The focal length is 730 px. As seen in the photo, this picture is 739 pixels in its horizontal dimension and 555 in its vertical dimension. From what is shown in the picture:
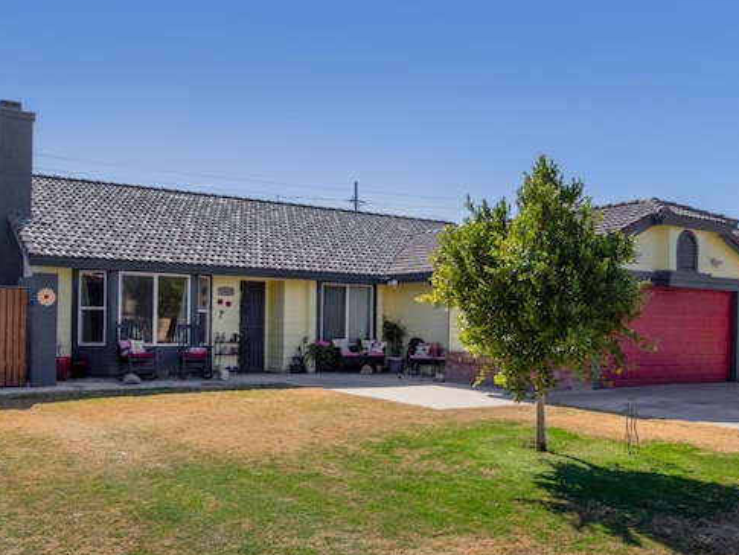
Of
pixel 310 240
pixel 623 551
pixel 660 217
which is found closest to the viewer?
pixel 623 551

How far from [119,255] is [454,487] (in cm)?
1146

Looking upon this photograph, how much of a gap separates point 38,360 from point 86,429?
549 centimetres

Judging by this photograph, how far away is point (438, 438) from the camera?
363 inches

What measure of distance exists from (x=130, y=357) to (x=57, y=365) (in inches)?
58.3

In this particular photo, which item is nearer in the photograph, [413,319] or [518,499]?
[518,499]

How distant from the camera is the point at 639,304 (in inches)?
323

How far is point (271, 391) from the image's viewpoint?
14.3 m

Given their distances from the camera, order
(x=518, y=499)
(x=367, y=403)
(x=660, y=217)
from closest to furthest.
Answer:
(x=518, y=499) → (x=367, y=403) → (x=660, y=217)

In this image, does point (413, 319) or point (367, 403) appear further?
point (413, 319)

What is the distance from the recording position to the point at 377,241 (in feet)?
73.2

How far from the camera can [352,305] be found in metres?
19.8

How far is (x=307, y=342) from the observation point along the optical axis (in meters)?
18.8

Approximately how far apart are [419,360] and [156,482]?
12548 millimetres

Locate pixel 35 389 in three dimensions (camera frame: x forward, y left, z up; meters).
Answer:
(13.62, 6.37, -2.14)

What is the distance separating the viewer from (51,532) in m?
5.04

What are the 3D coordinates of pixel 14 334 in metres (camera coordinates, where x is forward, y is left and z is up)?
(13.98, 6.96, -1.12)

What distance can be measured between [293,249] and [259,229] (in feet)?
4.87

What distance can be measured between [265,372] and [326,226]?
5.82 m

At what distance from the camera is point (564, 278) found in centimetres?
779

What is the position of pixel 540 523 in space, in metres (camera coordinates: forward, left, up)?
(5.72, -1.32, -1.91)

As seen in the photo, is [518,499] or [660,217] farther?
[660,217]

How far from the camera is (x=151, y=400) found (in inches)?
491
